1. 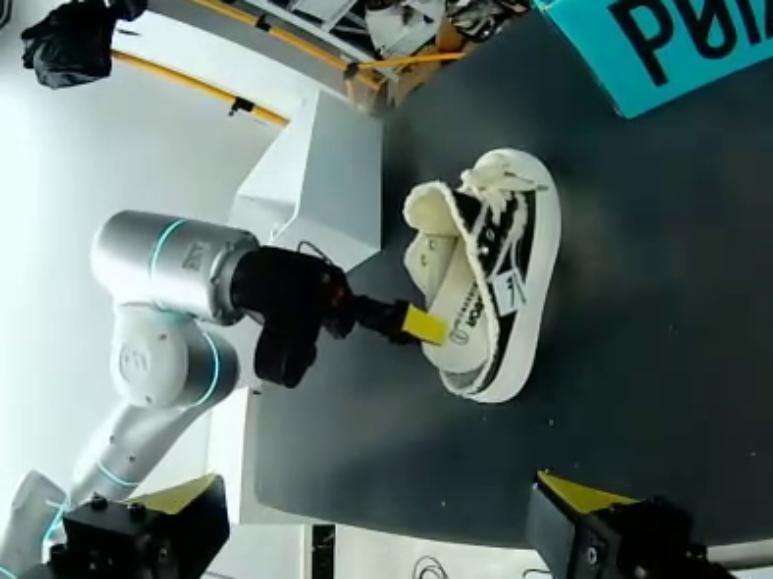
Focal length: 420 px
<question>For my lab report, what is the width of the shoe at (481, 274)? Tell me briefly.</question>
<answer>I'd put it at 131 mm.</answer>
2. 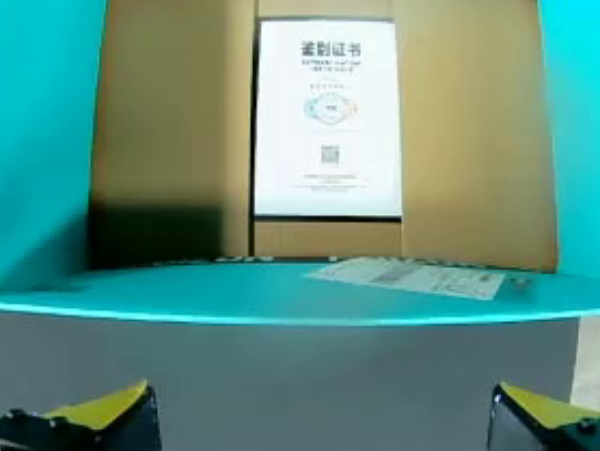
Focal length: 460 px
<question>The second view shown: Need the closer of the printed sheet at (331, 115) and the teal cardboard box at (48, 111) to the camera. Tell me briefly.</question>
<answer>That would be the teal cardboard box.</answer>
